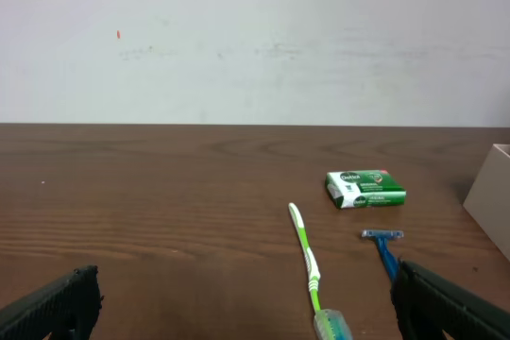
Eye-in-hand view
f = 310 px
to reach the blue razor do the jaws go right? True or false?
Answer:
true
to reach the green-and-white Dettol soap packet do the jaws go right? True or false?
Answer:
true
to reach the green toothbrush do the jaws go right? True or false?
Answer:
true
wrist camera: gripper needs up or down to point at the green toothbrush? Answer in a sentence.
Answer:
For the fingers to point right at the green toothbrush, the wrist-cam view says move down.
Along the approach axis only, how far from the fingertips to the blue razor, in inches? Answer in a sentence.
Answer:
The forward distance from the fingertips along the approach axis to the blue razor is 7.9 inches.
